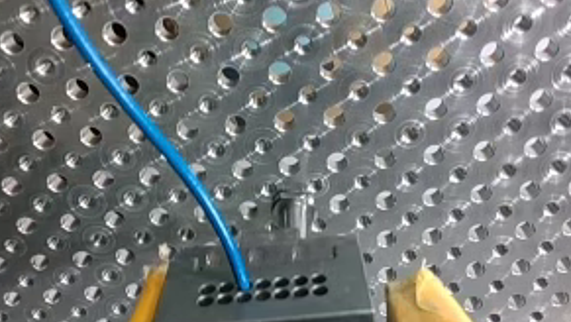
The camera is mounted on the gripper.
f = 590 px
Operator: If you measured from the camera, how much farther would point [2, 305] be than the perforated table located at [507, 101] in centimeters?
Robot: Around 5.1 cm.
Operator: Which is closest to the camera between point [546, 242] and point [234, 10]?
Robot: Point [234, 10].
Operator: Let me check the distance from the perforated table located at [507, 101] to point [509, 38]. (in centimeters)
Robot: Around 2.5 cm.
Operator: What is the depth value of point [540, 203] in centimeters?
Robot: Around 25.5 cm.
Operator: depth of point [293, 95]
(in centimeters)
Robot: Around 23.6 cm.
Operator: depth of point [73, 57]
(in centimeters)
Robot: Around 23.2 cm.
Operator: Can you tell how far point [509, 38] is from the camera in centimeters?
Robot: Around 22.5 cm.
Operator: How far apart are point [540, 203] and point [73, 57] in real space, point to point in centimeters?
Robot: Around 20.1 cm.
